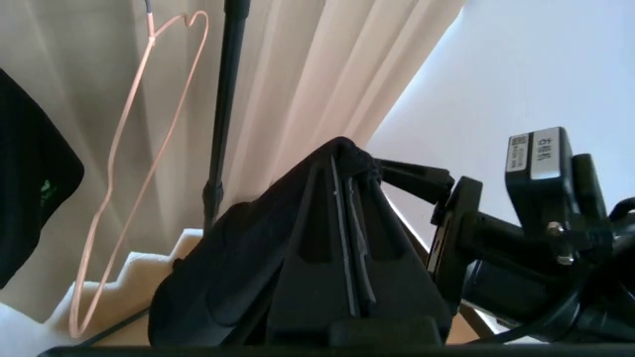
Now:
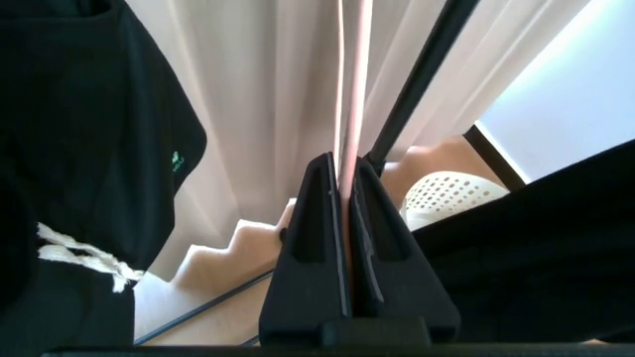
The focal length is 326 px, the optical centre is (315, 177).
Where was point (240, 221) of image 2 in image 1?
[131, 253]
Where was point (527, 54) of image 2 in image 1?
[381, 106]
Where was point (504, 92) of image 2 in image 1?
[372, 135]
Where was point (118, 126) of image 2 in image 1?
out of view
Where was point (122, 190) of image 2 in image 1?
out of view
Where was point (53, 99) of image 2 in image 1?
out of view
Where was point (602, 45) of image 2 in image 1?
[428, 103]
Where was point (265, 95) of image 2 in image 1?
[140, 133]
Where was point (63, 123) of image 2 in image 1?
out of view
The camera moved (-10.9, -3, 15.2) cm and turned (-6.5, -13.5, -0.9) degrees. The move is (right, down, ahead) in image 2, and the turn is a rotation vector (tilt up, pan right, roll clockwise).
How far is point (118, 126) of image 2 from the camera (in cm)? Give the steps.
Same point in image 1: out of view, so can't triangulate
Estimated depth ≈ 31.7 cm
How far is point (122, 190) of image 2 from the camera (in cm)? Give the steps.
Same point in image 1: out of view, so can't triangulate
Estimated depth ≈ 36.2 cm
